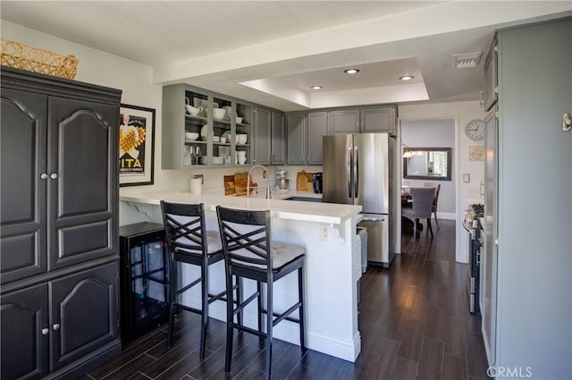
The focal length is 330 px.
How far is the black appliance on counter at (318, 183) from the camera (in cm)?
534.0
